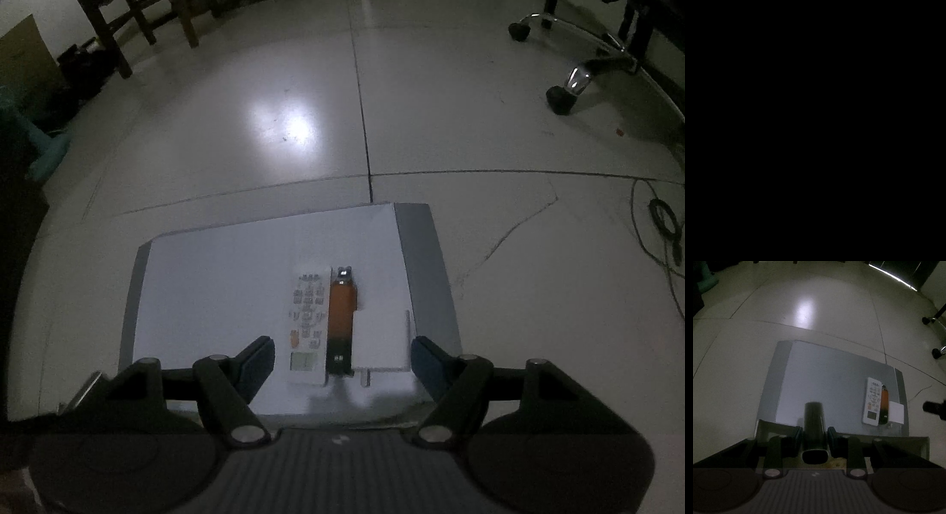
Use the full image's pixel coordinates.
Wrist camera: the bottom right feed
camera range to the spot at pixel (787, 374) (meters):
0.386
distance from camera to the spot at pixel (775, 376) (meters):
0.379
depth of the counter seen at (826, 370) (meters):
0.415
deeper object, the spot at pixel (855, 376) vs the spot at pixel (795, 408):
spot at pixel (855, 376)
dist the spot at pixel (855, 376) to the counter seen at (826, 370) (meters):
0.092
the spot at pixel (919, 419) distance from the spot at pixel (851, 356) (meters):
0.347
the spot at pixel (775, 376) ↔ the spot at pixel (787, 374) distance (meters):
0.034
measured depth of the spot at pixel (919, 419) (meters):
0.430
